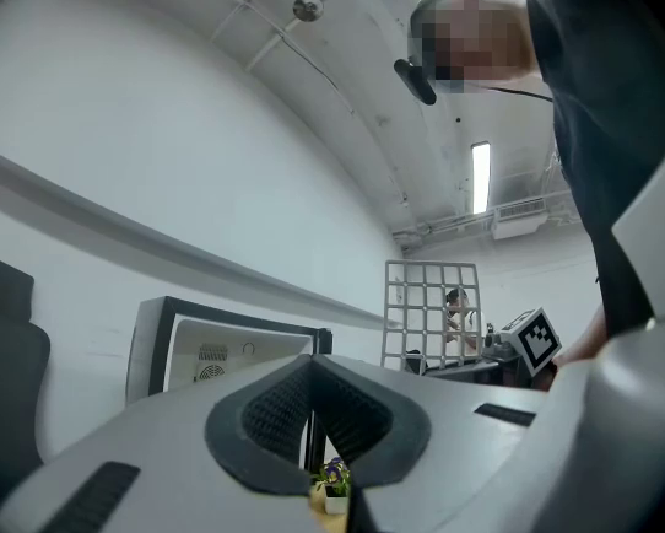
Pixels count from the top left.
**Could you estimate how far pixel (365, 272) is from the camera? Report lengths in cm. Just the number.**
197.8

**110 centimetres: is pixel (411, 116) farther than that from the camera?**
yes

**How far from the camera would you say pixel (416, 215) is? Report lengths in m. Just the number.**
3.002

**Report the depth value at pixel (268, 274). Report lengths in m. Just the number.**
0.954

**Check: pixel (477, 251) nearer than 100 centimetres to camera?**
no

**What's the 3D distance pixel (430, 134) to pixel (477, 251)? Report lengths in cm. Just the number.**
238.2

